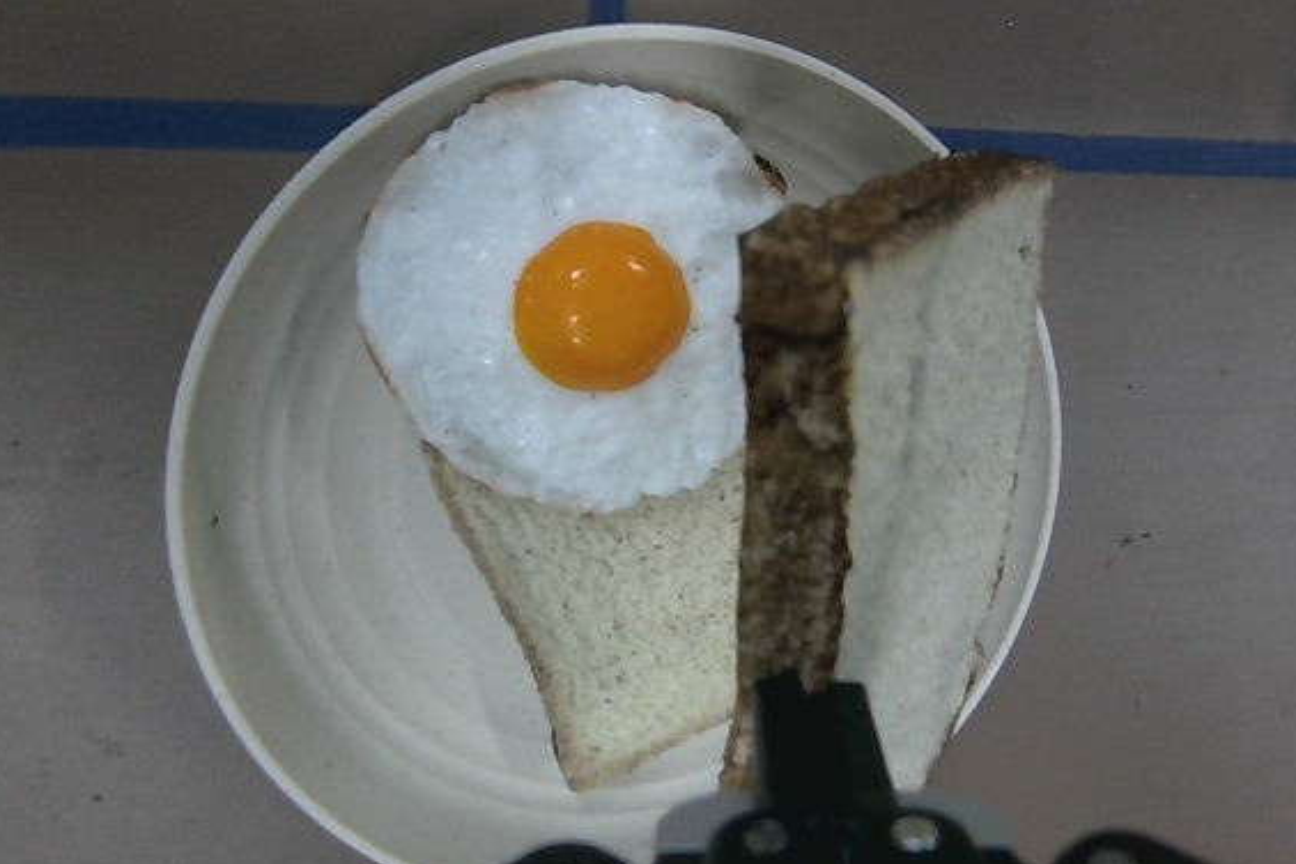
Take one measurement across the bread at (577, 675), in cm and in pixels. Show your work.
Real size ≈ 6.6 cm
Endpoints: (574, 789), (582, 513)
Size in the image = √((582 − 574)² + (789 − 513)²) = 276 px
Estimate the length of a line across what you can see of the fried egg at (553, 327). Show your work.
Real size ≈ 8.6 cm
Endpoints: (525, 495), (594, 87)
Size in the image = √((594 − 525)² + (495 − 87)²) = 414 px
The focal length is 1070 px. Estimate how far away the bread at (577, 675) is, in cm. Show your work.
Depth = focal length × real size / size in the image = 1070 × 6.6 / 276 = 25.6 cm
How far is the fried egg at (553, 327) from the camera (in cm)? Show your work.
Depth = focal length × real size / size in the image = 1070 × 8.6 / 414 = 22.2 cm
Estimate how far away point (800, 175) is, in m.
0.253
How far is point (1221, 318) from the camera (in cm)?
30.5
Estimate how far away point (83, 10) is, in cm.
21.1
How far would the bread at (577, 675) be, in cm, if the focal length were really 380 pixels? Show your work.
Depth = focal length × real size / size in the image = 380 × 6.6 / 276 = 9.1 cm
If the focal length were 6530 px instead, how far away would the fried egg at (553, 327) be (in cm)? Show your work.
Depth = focal length × real size / size in the image = 6530 × 8.6 / 414 = 135.6 cm
